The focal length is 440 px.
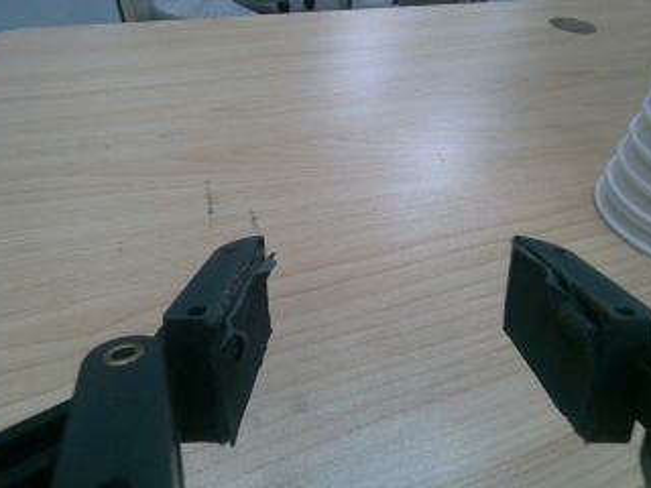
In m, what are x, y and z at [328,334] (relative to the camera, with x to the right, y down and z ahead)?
(0.002, 0.037, 0.178)

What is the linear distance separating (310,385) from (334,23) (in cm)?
38.3

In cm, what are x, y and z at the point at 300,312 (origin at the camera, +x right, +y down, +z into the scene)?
(-1.0, 2.9, 18.6)

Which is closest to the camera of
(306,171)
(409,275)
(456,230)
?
(409,275)

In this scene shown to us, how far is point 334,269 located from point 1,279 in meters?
0.146

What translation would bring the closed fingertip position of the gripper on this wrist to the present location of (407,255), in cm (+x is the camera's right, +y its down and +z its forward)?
(2.6, 0.3, 10.0)

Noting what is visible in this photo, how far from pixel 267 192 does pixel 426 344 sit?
12.0 centimetres

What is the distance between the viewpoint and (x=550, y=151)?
28.0cm

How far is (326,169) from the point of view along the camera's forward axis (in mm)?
259

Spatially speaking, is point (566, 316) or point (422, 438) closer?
point (566, 316)

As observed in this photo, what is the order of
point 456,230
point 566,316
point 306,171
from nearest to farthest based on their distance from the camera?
point 566,316, point 456,230, point 306,171

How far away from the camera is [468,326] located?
7.17 inches

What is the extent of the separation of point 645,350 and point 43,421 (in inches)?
3.58

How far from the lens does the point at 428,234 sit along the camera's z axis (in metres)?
0.222

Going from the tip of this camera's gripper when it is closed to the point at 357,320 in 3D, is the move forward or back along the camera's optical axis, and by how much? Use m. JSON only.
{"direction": "forward", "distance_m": 0.073}

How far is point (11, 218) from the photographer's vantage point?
0.223 metres

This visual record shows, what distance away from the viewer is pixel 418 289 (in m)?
0.196

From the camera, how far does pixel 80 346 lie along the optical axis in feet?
0.568

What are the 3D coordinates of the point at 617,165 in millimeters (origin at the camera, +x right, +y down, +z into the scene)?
(155, -42, 227)

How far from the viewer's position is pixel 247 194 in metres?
0.241

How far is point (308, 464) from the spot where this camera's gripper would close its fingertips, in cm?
7.9

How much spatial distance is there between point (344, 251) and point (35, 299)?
0.134 m

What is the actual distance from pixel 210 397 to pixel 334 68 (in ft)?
1.097

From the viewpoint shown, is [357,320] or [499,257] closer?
[357,320]

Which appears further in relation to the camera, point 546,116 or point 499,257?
point 546,116

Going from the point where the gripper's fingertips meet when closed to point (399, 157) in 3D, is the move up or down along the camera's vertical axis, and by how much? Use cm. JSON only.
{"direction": "up", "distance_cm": 5.5}

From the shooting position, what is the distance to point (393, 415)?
6.10 inches
